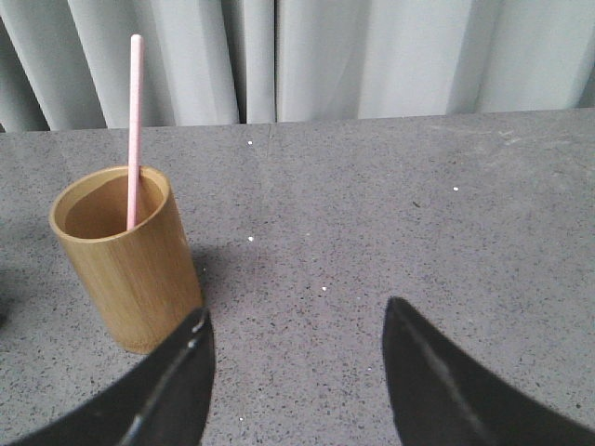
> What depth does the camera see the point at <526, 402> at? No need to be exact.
Approximately 7 centimetres.
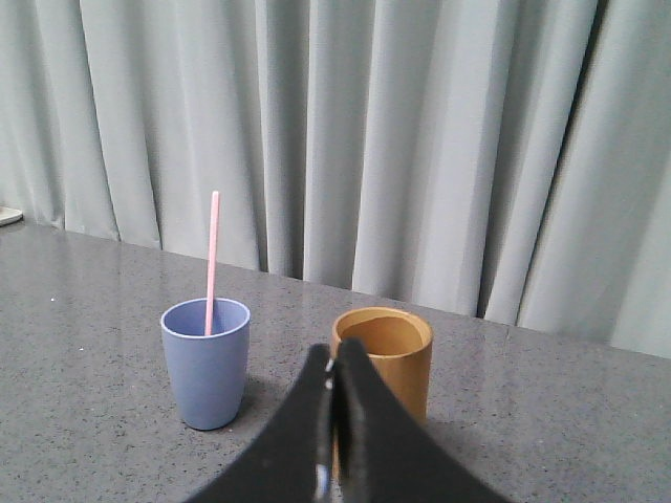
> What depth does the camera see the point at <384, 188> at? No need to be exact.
Approximately 73 centimetres.
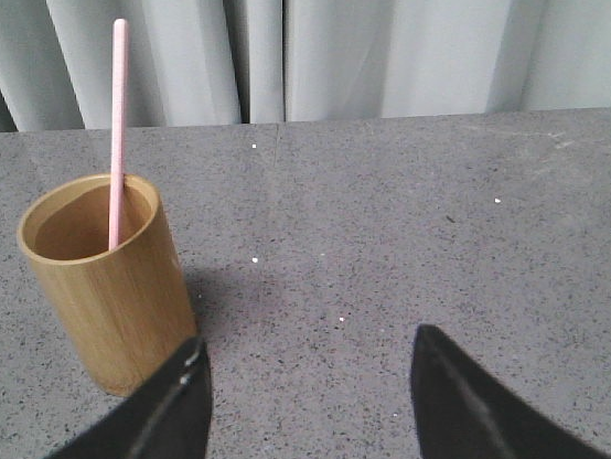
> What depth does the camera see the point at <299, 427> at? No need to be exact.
Approximately 35 centimetres.
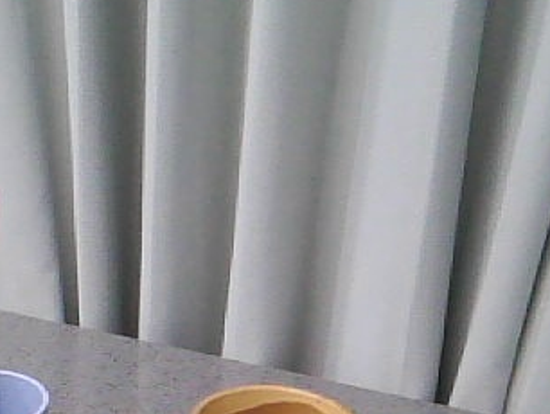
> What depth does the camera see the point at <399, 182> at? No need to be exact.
Approximately 70 centimetres.
